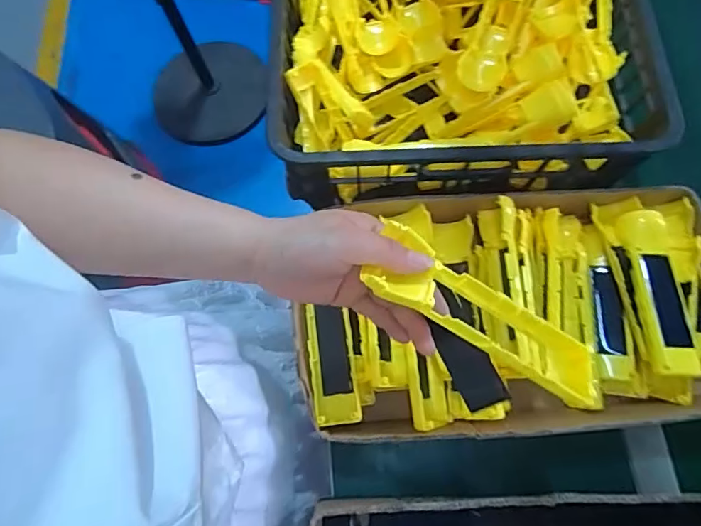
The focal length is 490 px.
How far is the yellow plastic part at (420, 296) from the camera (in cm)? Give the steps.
Edges: (363, 267), (602, 405)
True size ≈ 17.6 cm
Size in the image = sqrt((602 - 363)^2 + (405 - 267)^2) = 276 px
Distance = focal length * true size / size in the image = 490 * 17.6 / 276 = 31.2 cm
